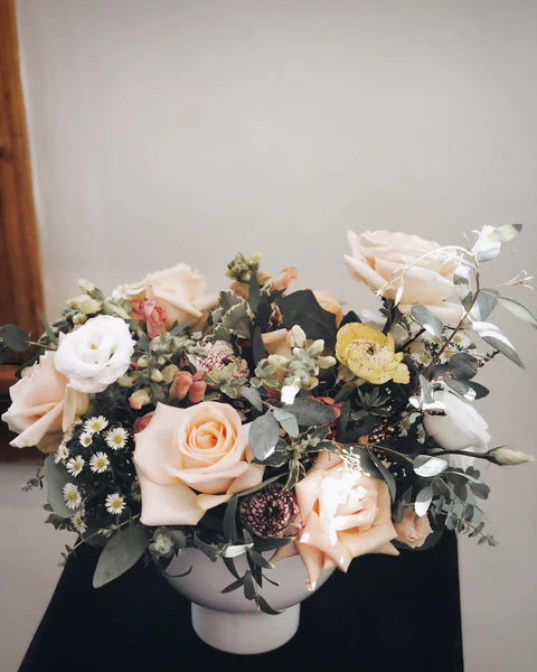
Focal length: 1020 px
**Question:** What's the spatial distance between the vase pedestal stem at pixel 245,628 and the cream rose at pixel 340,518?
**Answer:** 8 inches

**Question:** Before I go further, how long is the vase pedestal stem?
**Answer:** 4 inches

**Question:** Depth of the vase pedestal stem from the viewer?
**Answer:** 37 inches

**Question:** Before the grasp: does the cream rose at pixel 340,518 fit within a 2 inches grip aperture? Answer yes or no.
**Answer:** no

